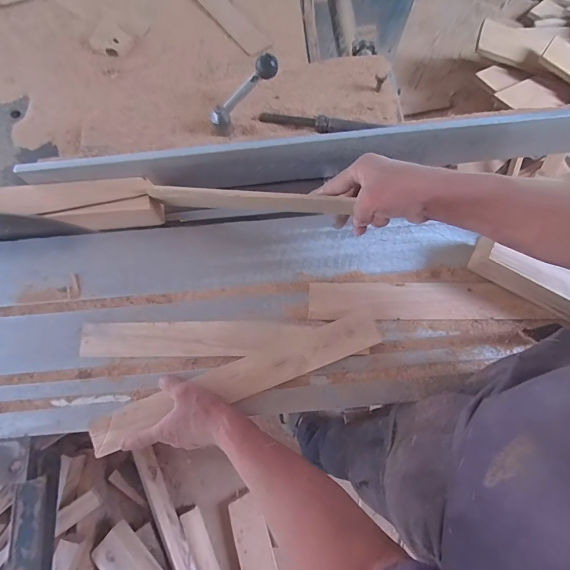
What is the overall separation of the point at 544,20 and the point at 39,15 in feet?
6.90

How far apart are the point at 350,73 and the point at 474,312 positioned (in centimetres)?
44.0

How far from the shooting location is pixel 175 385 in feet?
1.52

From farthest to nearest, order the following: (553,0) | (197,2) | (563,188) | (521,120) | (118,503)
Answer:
1. (553,0)
2. (118,503)
3. (197,2)
4. (521,120)
5. (563,188)

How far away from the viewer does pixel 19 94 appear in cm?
66.1

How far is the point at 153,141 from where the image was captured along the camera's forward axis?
0.55 metres

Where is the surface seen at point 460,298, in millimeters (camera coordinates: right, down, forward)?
(270, 20, 528)

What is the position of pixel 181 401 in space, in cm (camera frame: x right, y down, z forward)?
(-13.3, 15.1, 44.4)

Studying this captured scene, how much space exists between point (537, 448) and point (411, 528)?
10.77 inches

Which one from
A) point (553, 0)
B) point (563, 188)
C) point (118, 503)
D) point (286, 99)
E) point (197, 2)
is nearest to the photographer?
point (563, 188)

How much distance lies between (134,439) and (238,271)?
0.28 m

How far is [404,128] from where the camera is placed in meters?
0.50

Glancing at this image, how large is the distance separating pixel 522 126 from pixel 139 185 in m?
0.57

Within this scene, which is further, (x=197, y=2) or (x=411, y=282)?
(x=197, y=2)

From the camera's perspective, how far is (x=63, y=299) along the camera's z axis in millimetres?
543

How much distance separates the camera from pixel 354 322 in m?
0.51

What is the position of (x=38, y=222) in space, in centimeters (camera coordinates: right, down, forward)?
(-38.1, -9.7, 53.9)

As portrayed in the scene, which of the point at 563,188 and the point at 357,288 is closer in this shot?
the point at 563,188

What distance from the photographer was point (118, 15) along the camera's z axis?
27.41 inches

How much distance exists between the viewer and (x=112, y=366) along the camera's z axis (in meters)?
0.51

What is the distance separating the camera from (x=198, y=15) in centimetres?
70.2

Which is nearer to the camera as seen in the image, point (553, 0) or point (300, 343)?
point (300, 343)

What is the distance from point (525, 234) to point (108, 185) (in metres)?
0.55
